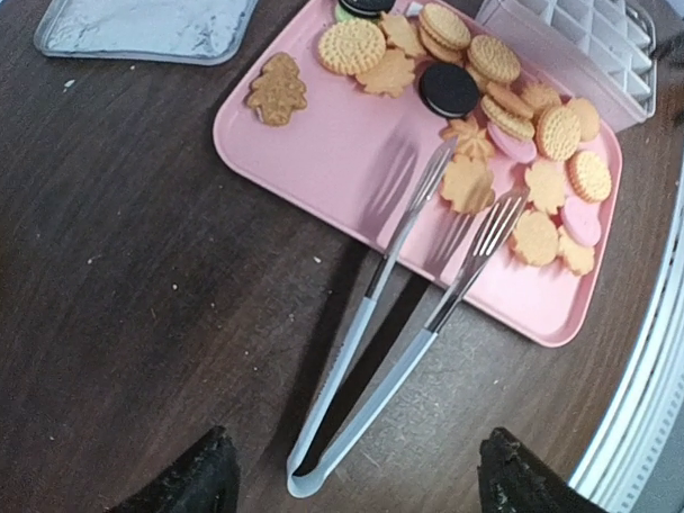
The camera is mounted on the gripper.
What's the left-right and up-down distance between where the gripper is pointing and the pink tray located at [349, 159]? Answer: Left by 0.007 metres and up by 0.043 metres
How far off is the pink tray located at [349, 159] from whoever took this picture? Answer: 0.246 metres
